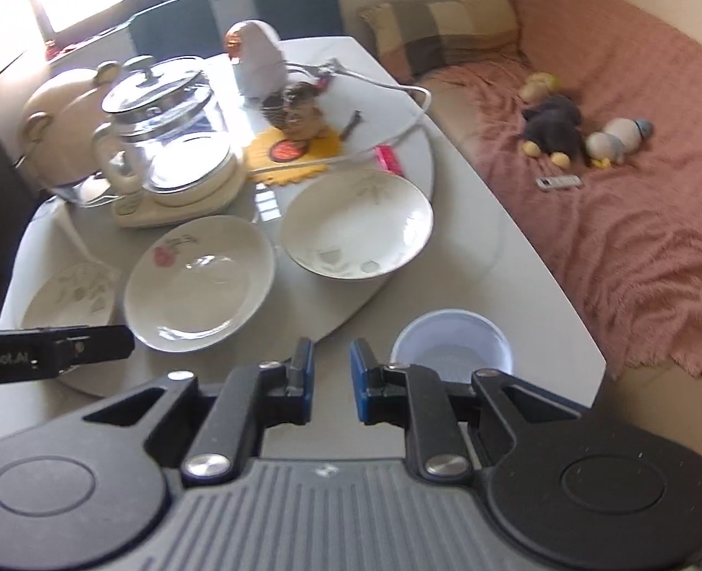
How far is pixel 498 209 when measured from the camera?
0.53m

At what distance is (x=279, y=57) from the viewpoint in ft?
2.34

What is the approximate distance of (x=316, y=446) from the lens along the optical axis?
37.6cm

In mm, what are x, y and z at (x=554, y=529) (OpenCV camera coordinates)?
(28, 34, 43)

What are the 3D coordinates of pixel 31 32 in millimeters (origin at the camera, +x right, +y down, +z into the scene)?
(-1387, -1075, 1096)

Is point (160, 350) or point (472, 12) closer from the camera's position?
point (160, 350)

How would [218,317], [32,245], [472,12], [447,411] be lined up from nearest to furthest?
[447,411], [218,317], [32,245], [472,12]

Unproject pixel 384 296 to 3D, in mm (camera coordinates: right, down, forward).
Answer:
(39, 13, 467)

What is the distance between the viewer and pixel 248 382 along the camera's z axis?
0.09 m

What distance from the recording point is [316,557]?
42 mm

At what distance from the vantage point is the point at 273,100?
2.056 feet

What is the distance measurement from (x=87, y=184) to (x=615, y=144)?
1430mm

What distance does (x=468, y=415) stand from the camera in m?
0.09

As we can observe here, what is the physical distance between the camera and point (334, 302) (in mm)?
448

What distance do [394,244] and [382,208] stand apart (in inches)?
2.47

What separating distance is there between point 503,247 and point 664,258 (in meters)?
0.72

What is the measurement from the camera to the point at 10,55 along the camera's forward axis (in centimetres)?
97.7

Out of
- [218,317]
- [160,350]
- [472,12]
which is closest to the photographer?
[160,350]

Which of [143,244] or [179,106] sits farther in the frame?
[143,244]

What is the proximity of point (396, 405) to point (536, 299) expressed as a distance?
401 mm

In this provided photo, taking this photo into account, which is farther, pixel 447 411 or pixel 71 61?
pixel 71 61

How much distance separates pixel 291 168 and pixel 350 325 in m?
0.28

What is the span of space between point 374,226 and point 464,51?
1435 mm
